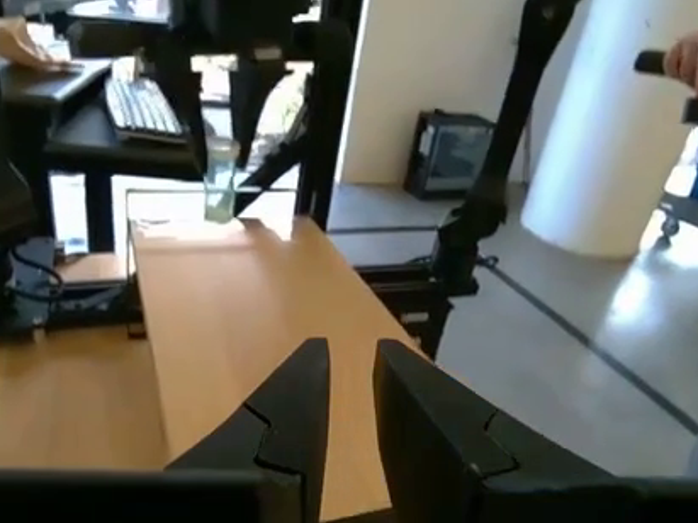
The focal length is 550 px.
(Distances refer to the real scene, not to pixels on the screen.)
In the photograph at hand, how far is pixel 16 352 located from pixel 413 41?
3.38m

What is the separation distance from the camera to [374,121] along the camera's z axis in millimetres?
3639

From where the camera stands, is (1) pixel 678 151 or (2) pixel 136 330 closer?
(2) pixel 136 330

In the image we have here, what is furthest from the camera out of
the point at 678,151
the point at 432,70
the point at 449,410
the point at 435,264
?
the point at 432,70

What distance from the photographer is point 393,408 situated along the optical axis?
8.9 centimetres

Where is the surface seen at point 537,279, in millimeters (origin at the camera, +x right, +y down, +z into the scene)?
(972, 94, 2944)

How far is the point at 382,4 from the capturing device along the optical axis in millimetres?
3331

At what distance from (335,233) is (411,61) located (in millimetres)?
1336

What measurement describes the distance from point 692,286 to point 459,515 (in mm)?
3640

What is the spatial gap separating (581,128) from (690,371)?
1435 millimetres

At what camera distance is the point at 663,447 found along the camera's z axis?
192.1cm

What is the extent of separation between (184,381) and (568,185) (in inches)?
129.51

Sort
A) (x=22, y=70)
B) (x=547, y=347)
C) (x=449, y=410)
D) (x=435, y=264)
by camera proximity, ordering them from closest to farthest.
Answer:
(x=449, y=410)
(x=435, y=264)
(x=22, y=70)
(x=547, y=347)

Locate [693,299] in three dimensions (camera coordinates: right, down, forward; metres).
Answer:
(1.802, 0.202, 3.022)

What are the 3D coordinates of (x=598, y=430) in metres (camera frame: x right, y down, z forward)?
(0.851, 0.581, 1.942)

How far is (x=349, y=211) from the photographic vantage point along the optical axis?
3.31m

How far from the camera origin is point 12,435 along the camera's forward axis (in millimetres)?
458

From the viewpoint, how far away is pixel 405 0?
3.36 meters

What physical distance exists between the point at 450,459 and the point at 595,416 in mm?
2183

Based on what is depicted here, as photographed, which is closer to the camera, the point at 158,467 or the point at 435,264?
the point at 158,467

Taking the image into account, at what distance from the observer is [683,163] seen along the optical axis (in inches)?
147.45

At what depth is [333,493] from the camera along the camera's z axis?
11.72 inches

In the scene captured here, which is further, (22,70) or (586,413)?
(586,413)
